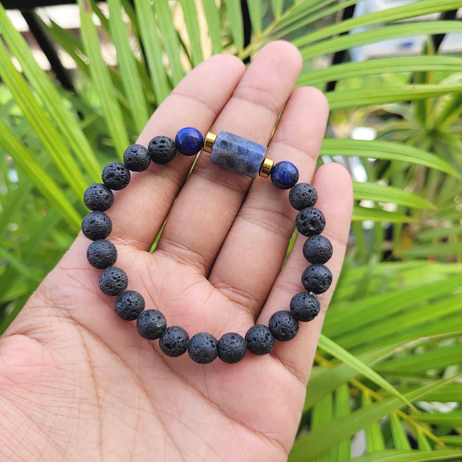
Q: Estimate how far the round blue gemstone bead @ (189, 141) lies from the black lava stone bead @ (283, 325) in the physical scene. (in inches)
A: Close to 2.3 inches.
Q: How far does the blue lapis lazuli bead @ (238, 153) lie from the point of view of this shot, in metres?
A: I'd say 0.164 metres.
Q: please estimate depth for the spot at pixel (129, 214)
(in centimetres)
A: 16.4 centimetres.
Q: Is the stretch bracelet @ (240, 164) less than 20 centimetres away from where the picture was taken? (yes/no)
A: yes
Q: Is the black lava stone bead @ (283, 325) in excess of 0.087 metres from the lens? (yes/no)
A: yes
